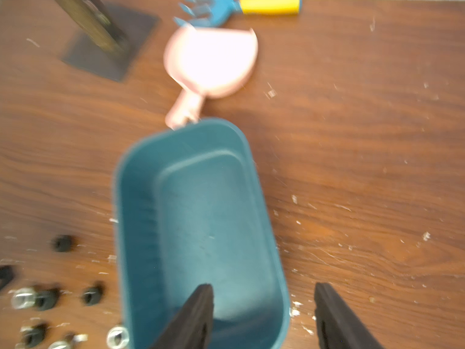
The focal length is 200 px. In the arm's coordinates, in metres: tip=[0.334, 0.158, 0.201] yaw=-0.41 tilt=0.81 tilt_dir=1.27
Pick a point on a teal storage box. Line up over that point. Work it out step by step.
Teal storage box: pixel (194, 232)
Going straight down, the gripper lands at: (274, 278)
Offset right in the image ≈ -0.115 m
Offset up in the image ≈ 0.048 m
Image right, in the arm's axes = (cos(yaw), sin(yaw)) = (cos(-0.41), sin(-0.41)) = (0.917, -0.399)
Image up, in the arm's axes = (-sin(yaw), cos(yaw)) = (0.399, 0.917)
Move = offset right · image right + offset up · image up = -0.115 · (0.917, -0.399) + 0.048 · (0.399, 0.917) = (-0.086, 0.090) m
Target = tip + move = (0.334, 0.158) + (-0.086, 0.090) = (0.248, 0.248) m
Length of the move = √((-0.086)² + 0.090²) = 0.124 m
Lined up already (within 0.02 m)? 0.124 ≥ 0.02, so no
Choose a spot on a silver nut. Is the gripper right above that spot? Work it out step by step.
Silver nut: pixel (119, 336)
Going straight down, the gripper lands at: (274, 278)
Offset right in the image ≈ -0.205 m
Offset up in the image ≈ -0.074 m
Image right, in the arm's axes = (cos(yaw), sin(yaw)) = (cos(-0.41), sin(-0.41)) = (0.917, -0.399)
Image up, in the arm's axes = (-sin(yaw), cos(yaw)) = (0.399, 0.917)
Move = offset right · image right + offset up · image up = -0.205 · (0.917, -0.399) + (-0.074) · (0.399, 0.917) = (-0.218, 0.014) m
Target = tip + move = (0.334, 0.158) + (-0.218, 0.014) = (0.116, 0.172) m
Length of the move = √((-0.218)² + 0.014²) = 0.218 m
Lined up (within 0.02 m)? 0.218 ≥ 0.02, so no
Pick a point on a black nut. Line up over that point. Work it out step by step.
Black nut: pixel (64, 240)
Going straight down, the gripper lands at: (274, 278)
Offset right in the image ≈ -0.309 m
Offset up in the image ≈ 0.037 m
Image right, in the arm's axes = (cos(yaw), sin(yaw)) = (cos(-0.41), sin(-0.41)) = (0.917, -0.399)
Image up, in the arm's axes = (-sin(yaw), cos(yaw)) = (0.399, 0.917)
Move = offset right · image right + offset up · image up = -0.309 · (0.917, -0.399) + 0.037 · (0.399, 0.917) = (-0.269, 0.157) m
Target = tip + move = (0.334, 0.158) + (-0.269, 0.157) = (0.065, 0.315) m
Length of the move = √((-0.269)² + 0.157²) = 0.311 m
Lined up already (within 0.02 m)? 0.311 ≥ 0.02, so no
